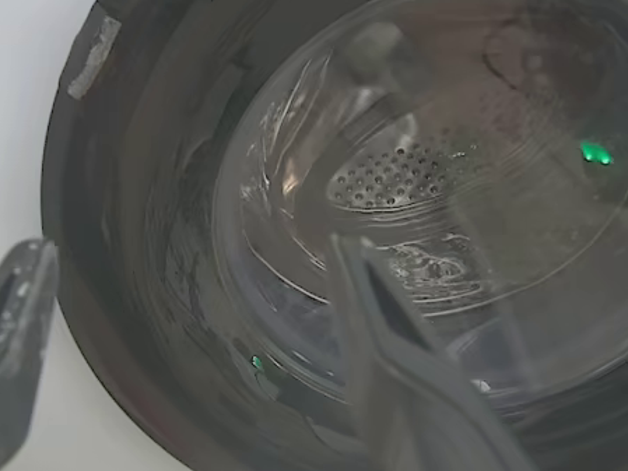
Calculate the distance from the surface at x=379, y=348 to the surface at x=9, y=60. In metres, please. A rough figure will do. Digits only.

0.36

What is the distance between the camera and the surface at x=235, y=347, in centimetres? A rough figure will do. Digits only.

47

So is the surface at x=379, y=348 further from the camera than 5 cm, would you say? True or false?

True.

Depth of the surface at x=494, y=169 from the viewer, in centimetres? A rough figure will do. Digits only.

48

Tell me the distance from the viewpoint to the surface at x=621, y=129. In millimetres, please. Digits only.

446

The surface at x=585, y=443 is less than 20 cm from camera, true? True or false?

False.

